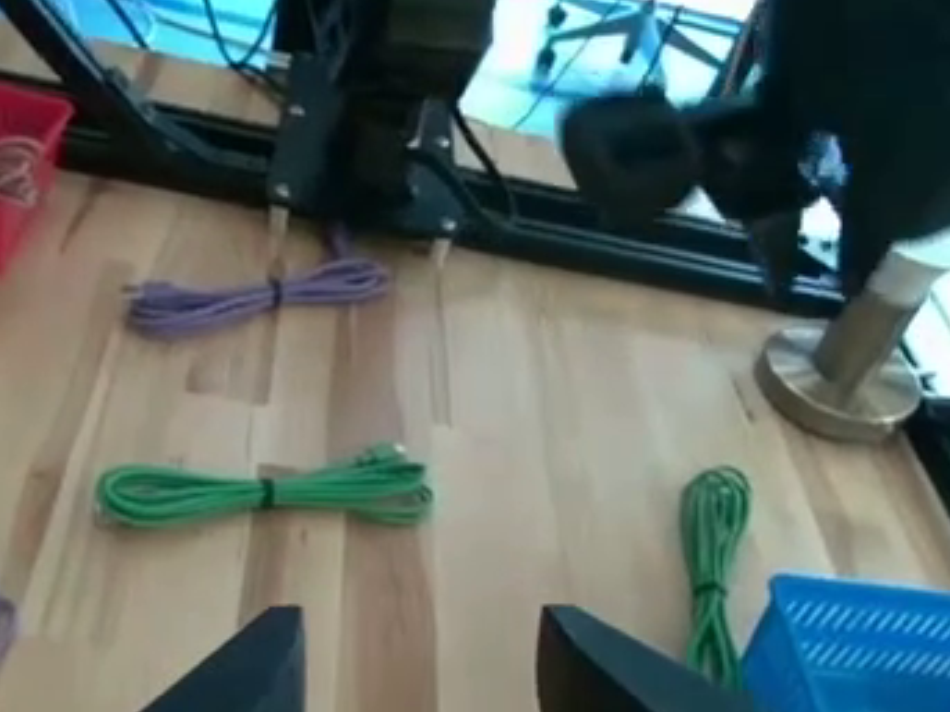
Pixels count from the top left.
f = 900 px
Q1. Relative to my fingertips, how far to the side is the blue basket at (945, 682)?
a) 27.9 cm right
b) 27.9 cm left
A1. a) 27.9 cm right

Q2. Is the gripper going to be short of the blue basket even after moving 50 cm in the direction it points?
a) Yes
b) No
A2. b) No

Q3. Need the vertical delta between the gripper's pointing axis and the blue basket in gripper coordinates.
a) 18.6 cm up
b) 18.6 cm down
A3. b) 18.6 cm down

